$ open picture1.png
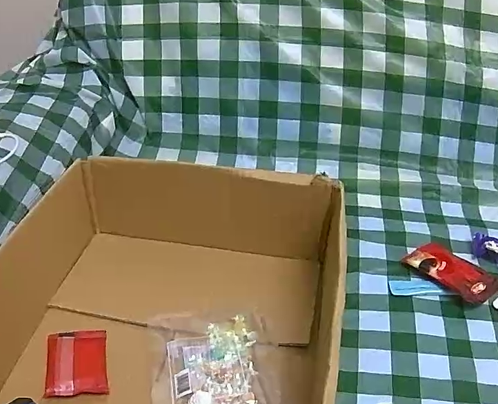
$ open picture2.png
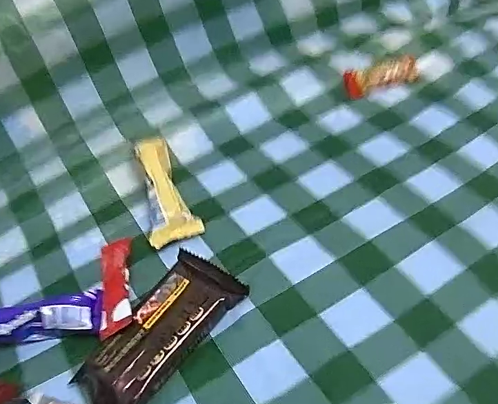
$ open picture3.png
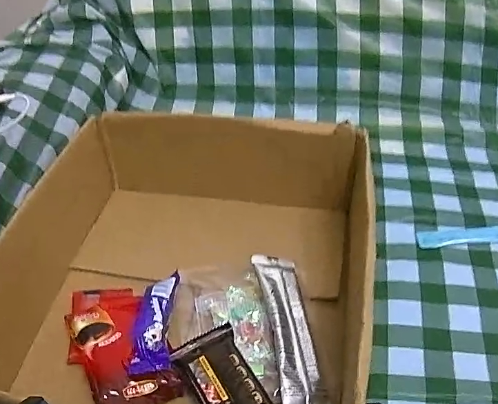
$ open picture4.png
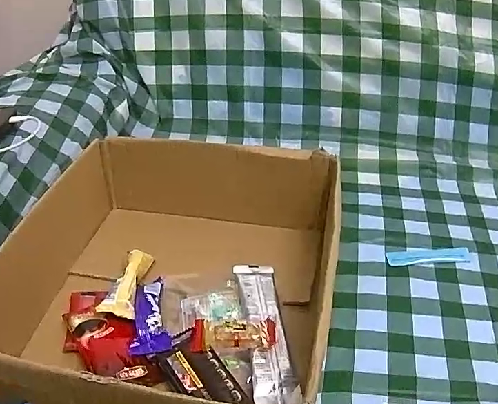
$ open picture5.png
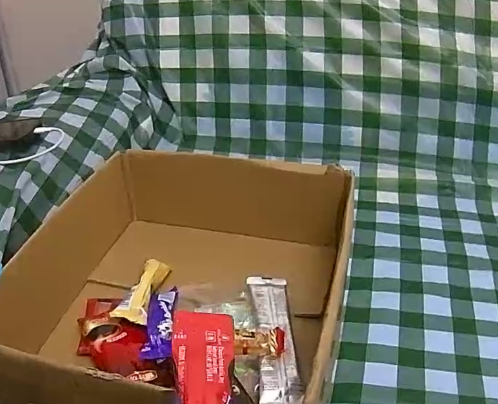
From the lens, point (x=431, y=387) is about 0.459 m away.
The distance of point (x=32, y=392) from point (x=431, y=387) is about 0.365 m.
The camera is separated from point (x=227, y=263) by 0.598 m.
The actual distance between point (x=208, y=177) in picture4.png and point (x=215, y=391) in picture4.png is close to 0.287 m.
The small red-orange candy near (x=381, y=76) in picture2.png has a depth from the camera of 0.488 m.
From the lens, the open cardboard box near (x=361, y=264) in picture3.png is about 0.379 m away.
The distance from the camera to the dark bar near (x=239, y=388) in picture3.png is 0.360 m.
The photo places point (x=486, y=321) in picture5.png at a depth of 0.536 m.
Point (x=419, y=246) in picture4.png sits 0.636 m from the camera.
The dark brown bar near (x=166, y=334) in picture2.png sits 0.299 m from the camera.
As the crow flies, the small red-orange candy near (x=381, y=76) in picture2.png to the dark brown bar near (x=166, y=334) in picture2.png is 0.332 m.
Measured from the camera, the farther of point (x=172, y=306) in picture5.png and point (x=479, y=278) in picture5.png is point (x=479, y=278) in picture5.png.
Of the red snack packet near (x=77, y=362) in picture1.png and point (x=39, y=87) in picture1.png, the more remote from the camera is point (x=39, y=87) in picture1.png.
